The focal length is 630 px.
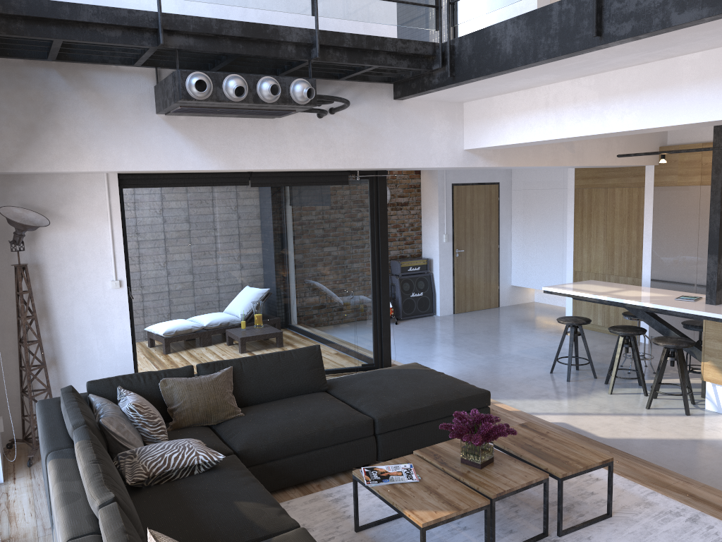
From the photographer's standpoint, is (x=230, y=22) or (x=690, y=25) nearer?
(x=690, y=25)

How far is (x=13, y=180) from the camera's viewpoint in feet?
15.1

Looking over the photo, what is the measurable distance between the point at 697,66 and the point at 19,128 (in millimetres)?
4523

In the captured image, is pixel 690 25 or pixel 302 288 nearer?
pixel 690 25

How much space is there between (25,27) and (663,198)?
693cm

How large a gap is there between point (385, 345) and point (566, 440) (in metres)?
3.02

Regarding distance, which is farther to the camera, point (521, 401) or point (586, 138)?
point (521, 401)

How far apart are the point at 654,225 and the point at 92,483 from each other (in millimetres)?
7194

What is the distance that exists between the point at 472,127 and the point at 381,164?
1.03 m

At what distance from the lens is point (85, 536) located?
2.37 meters

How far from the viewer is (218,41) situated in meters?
4.18

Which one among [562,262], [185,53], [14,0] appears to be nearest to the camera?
[14,0]

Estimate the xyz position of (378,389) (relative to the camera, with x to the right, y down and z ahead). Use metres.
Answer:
(0.13, 0.82, 4.68)

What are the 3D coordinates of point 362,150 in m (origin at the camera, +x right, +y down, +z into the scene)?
(0.01, -1.16, 5.58)

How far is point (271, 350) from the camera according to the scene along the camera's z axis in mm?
6310

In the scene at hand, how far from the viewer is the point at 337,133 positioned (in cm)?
544

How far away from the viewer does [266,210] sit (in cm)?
612

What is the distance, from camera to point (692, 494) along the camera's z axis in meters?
3.72

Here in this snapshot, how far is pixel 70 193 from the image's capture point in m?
4.81

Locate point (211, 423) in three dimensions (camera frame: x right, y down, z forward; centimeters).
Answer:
(-99, 94, 412)

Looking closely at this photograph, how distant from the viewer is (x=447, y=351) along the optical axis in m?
7.98

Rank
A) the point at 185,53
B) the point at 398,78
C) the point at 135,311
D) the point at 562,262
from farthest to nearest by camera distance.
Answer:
the point at 562,262 → the point at 135,311 → the point at 398,78 → the point at 185,53

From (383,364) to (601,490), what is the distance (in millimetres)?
3048
